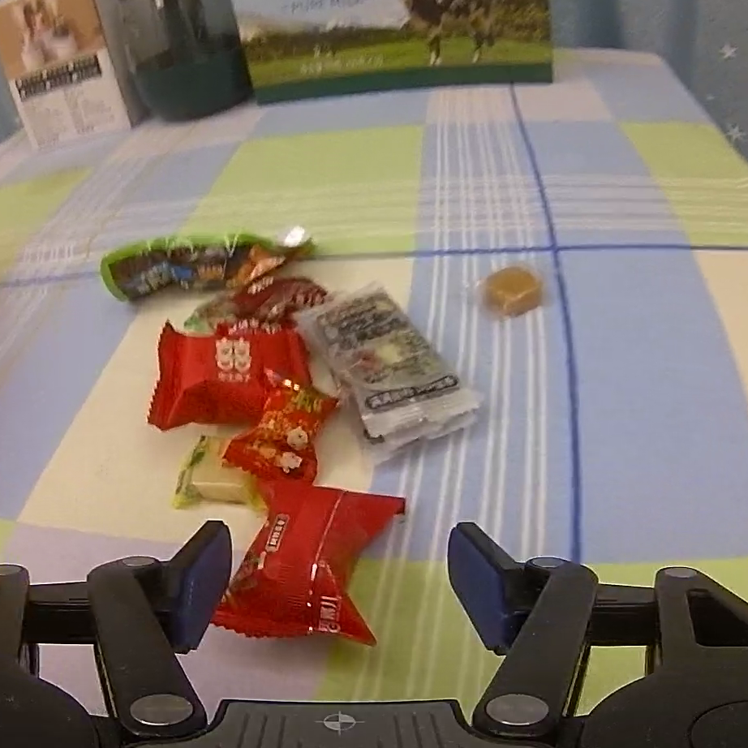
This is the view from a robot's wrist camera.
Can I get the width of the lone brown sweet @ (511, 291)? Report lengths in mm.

Roughly 32 millimetres.

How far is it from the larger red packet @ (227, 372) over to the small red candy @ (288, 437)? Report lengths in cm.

Roughly 3.8 centimetres.

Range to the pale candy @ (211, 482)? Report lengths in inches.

The pale candy @ (211, 482) sits about 8.6 inches away.

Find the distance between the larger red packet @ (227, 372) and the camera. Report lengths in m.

The depth is 0.232 metres.

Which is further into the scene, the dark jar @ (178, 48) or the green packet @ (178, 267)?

the dark jar

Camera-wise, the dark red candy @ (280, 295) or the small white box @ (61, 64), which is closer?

Should be the dark red candy.

